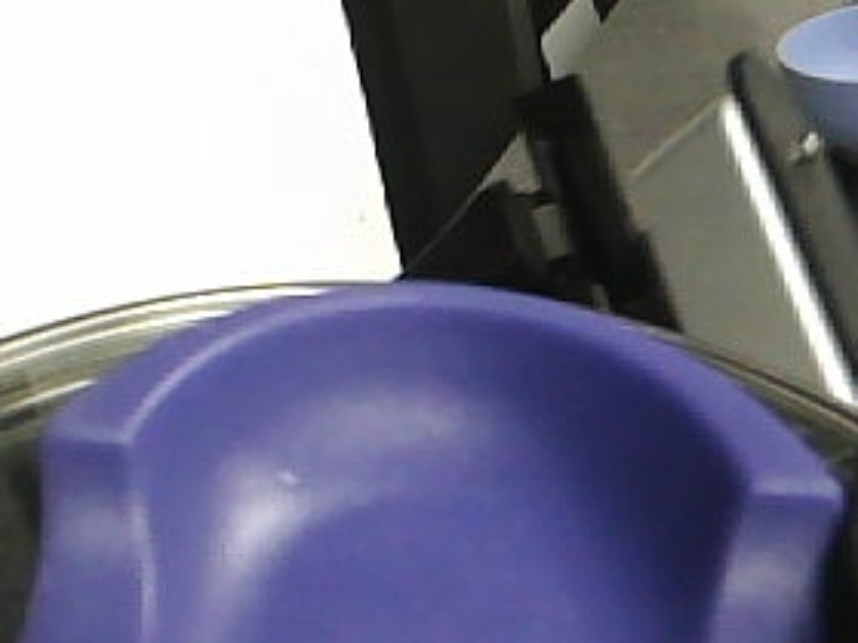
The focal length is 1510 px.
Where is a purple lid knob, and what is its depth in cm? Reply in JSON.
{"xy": [422, 629], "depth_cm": 9.7}
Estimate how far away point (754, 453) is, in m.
0.102
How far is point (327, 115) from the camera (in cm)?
89.0
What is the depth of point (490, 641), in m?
0.097
